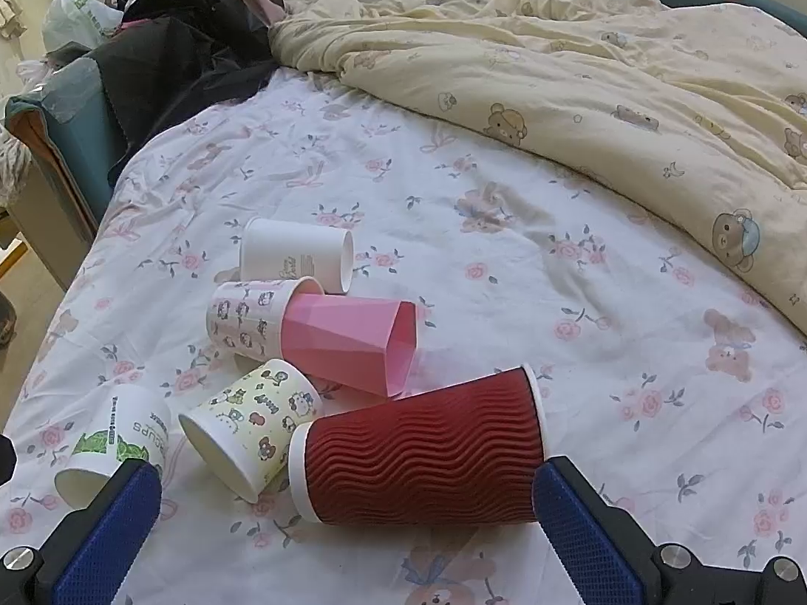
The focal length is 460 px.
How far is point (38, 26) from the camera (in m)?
2.06
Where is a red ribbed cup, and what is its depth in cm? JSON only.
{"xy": [448, 456], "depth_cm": 20.2}
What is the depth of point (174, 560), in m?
0.25
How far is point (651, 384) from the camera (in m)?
0.26
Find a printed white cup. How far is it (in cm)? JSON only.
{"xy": [124, 426], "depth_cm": 25.8}
